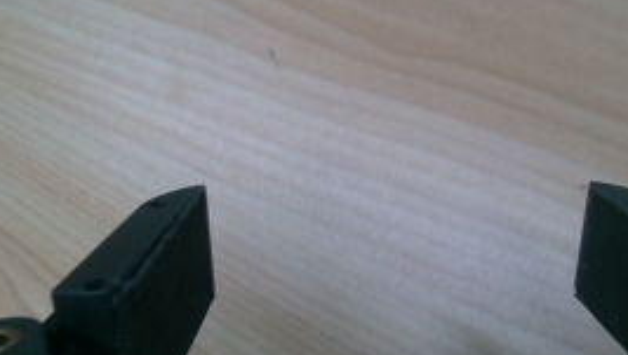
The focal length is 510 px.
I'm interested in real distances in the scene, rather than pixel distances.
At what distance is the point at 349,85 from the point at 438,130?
31mm

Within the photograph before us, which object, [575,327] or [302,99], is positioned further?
[302,99]

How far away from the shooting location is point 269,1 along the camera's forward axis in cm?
18.1

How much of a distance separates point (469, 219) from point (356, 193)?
0.031 m

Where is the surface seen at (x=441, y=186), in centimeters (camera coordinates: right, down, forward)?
(3.6, 0.3, 14.2)

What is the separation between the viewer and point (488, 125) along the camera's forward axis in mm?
152

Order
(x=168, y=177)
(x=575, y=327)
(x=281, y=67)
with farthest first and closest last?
1. (x=281, y=67)
2. (x=168, y=177)
3. (x=575, y=327)

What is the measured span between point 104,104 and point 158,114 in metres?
0.017

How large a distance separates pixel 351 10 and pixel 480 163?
0.072 meters

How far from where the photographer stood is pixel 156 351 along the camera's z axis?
0.073m

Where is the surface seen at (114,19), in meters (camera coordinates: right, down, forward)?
(-0.067, -0.053, 0.176)

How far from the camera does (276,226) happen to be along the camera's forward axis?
0.448 ft

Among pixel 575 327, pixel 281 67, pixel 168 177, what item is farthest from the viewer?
pixel 281 67

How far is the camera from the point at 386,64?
16.5 cm

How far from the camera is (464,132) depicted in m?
0.151

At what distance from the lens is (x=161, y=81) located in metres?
0.162

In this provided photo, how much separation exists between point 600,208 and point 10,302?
13.3 cm

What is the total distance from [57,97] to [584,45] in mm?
172

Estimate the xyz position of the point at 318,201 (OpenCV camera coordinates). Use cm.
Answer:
(0.2, 0.6, 14.0)

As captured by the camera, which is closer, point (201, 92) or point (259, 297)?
point (259, 297)

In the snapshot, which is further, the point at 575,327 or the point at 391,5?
the point at 391,5

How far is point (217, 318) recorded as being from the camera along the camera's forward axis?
0.125 meters

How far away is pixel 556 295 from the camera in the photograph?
12.6 cm
